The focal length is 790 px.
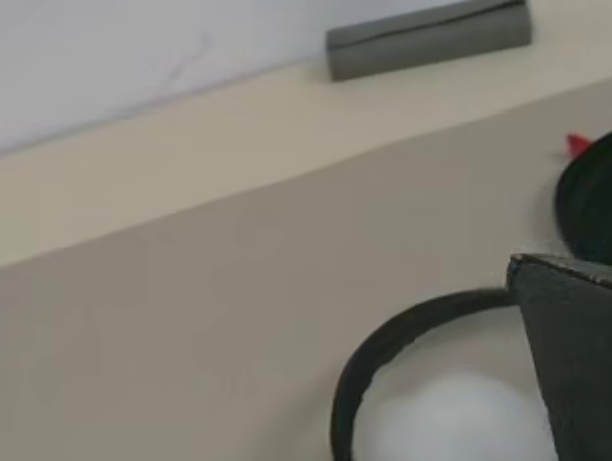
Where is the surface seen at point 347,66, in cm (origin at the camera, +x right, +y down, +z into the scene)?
(3.3, -13.2, 64.5)

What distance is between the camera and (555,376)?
9.9cm

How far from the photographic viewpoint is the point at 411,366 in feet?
1.063

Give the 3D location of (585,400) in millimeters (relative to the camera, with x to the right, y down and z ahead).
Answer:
(30, 19, 92)

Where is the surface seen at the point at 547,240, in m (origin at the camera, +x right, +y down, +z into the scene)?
(0.112, 0.005, 0.390)

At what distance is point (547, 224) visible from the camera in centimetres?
40.4

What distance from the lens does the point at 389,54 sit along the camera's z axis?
642 mm

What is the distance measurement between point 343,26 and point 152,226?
0.885 feet

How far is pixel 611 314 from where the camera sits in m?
0.086

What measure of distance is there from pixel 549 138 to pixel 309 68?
0.257m

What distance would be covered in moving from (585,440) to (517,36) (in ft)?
1.921

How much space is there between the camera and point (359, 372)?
329 millimetres

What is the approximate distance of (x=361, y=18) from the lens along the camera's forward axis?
27.70 inches

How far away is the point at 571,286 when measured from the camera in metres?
0.095

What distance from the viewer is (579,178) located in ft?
1.397
